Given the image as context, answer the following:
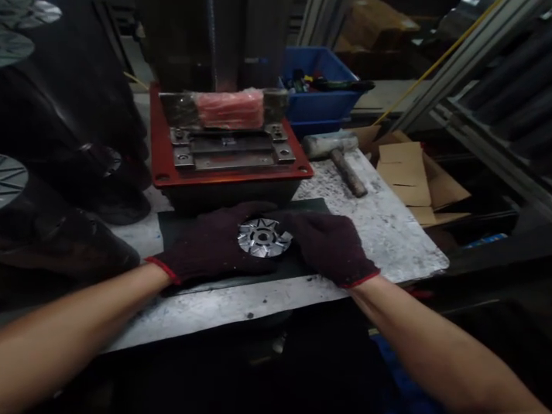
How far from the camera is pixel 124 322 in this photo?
0.747 ft

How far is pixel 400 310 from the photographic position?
246 mm

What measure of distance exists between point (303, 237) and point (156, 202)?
0.799ft

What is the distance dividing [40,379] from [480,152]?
0.979 metres

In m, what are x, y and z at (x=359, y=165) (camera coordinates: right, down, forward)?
(0.160, -0.103, 0.510)

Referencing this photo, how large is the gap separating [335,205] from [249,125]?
0.224 metres

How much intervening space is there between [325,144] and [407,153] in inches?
13.92

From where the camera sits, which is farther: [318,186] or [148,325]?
[318,186]

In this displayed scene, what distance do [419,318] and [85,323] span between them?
13.02 inches

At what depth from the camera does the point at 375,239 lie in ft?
1.290

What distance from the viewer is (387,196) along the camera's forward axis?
46.4 cm

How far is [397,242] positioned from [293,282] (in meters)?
0.196

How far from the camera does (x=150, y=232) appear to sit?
0.337m

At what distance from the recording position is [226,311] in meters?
0.279

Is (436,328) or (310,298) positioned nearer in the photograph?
(436,328)

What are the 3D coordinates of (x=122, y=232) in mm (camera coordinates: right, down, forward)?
(-226, 49, 335)

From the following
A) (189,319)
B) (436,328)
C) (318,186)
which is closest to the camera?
(436,328)

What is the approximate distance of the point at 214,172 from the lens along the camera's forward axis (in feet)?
0.931

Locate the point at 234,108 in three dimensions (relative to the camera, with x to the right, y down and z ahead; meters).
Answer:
(-0.044, -0.130, 0.265)

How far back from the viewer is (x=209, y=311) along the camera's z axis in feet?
0.906

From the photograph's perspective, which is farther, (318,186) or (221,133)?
(318,186)

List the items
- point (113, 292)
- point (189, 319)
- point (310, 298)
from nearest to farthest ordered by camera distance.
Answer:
point (113, 292)
point (189, 319)
point (310, 298)

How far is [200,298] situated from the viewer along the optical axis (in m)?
0.285
